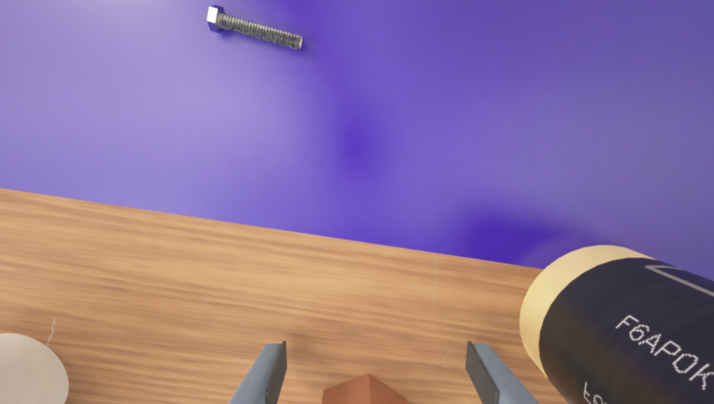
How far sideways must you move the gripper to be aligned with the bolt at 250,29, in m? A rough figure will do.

Around 0.05 m left.

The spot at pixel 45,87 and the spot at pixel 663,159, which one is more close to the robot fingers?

The spot at pixel 663,159 is the closer one.

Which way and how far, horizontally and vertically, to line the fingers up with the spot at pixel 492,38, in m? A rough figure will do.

Needs 0.04 m right and 0.13 m up to point at the spot at pixel 492,38.

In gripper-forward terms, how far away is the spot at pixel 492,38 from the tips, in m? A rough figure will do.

The spot at pixel 492,38 is 0.01 m ahead.

